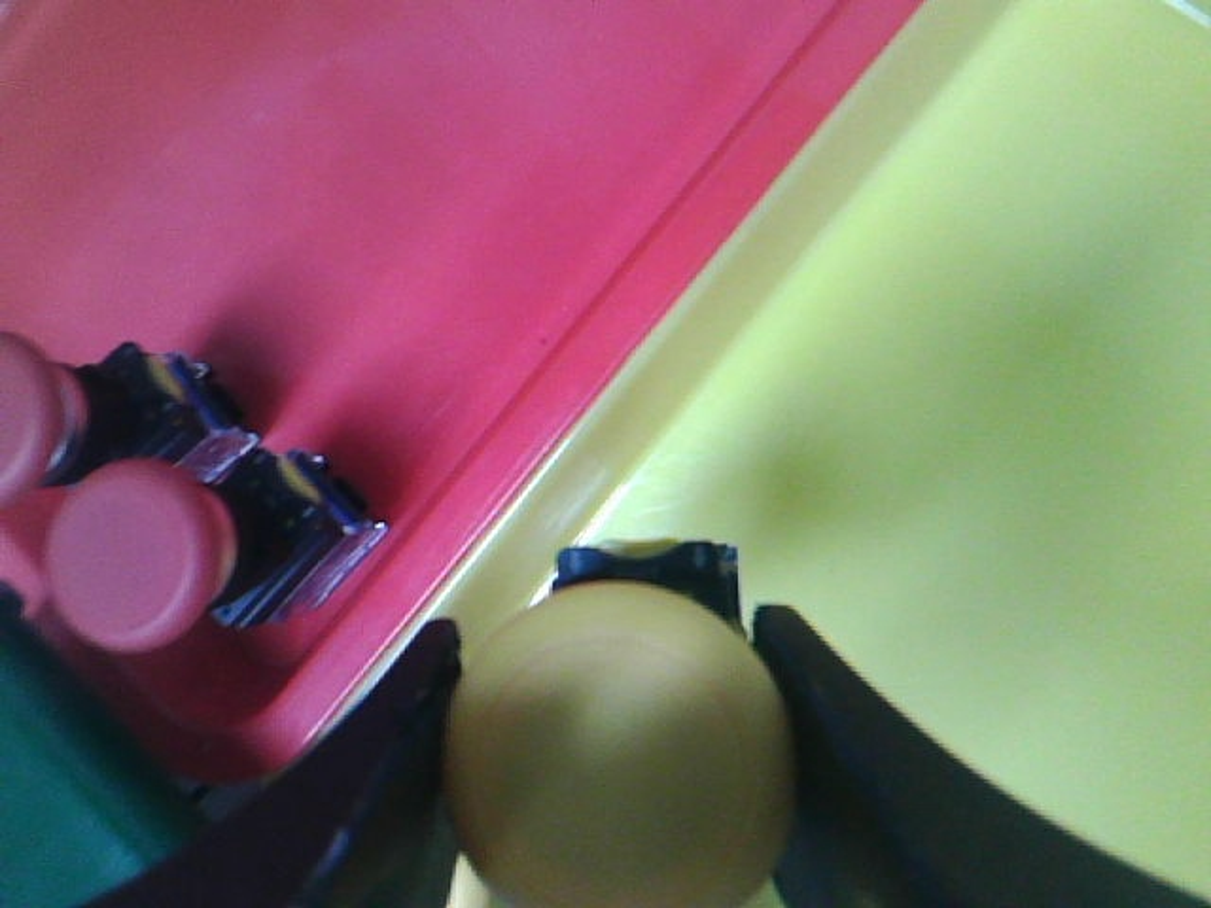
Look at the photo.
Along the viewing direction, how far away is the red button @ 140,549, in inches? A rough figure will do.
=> approx. 7 in
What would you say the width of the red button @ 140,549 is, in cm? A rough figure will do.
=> approx. 3 cm
